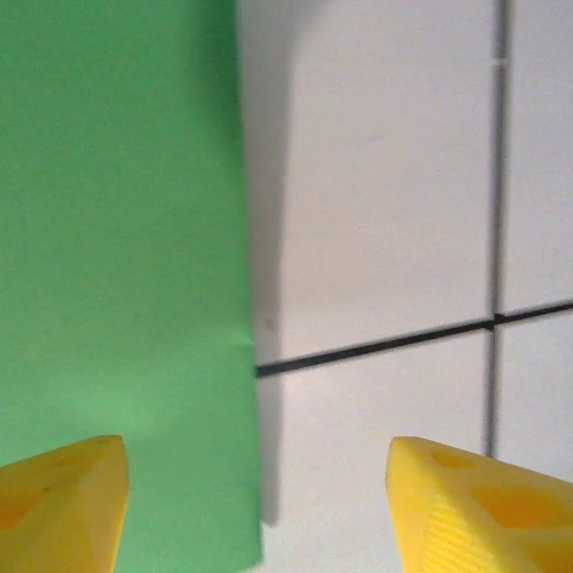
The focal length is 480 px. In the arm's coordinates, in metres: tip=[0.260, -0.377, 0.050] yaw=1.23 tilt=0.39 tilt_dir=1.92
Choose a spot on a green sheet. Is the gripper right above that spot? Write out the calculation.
Green sheet: pixel (53, 234)
Going straight down, the gripper lands at: (208, 377)
Gap right in the picture ≈ -0.037 m
Gap up in the picture ≈ 0.040 m
Picture right, in the arm's axes = (cos(yaw), sin(yaw)) = (cos(1.23), sin(1.23)) = (0.334, 0.942)
Picture up, in the arm's axes = (-sin(yaw), cos(yaw)) = (-0.942, 0.334)
Move = gap right × picture right + gap up × picture up = -0.037 × (0.334, 0.942) + 0.040 × (-0.942, 0.334) = (-0.050, -0.021) m
Goal = tip + move = (0.260, -0.377) + (-0.050, -0.021) = (0.210, -0.398) m
Distance to move = √((-0.050)² + (-0.021)²) = 0.054 m
Lined up (within 0.02 m)? 0.054 ≥ 0.02, so no
